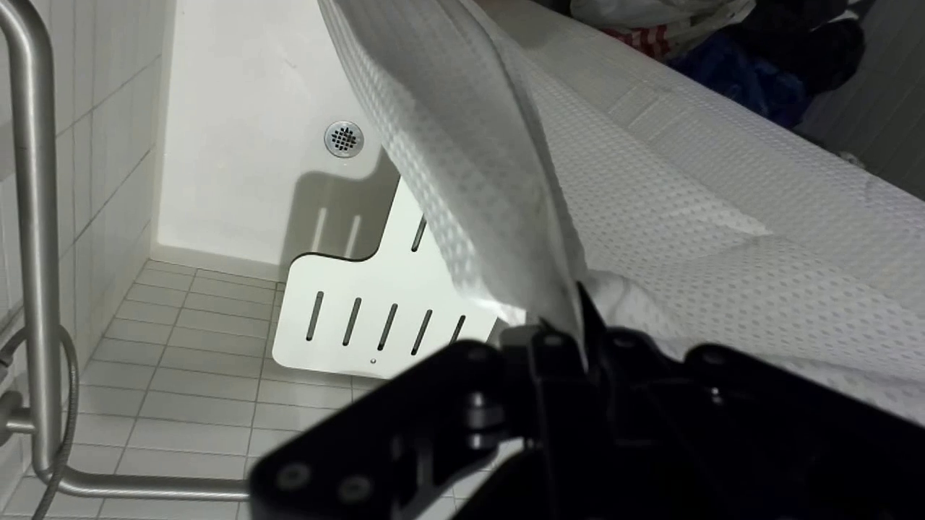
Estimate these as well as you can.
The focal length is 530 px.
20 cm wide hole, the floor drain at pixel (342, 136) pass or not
Yes.
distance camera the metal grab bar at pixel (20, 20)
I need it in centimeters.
About 53.8 cm.
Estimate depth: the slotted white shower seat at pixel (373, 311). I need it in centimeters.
About 128.8 cm.
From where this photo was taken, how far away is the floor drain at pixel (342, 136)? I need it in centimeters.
About 154.8 cm.
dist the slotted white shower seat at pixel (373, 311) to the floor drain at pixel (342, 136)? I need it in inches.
About 22.4 in.
